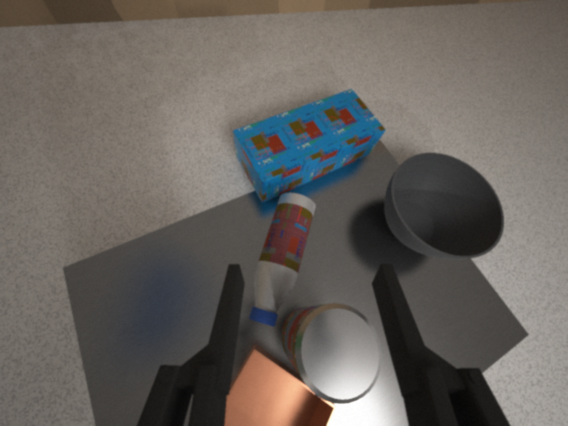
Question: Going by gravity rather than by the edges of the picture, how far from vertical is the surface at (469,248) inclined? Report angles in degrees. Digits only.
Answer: 18

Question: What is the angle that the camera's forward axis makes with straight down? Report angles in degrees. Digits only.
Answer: 23

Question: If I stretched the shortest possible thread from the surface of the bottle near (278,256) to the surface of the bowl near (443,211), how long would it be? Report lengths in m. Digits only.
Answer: 0.088

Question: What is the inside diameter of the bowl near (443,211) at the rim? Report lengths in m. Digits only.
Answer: 0.133

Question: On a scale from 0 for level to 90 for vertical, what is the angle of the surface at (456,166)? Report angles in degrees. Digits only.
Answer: 82

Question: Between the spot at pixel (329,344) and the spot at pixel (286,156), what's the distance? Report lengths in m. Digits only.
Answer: 0.217

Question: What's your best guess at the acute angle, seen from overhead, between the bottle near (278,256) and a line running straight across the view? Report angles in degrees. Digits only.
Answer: 74

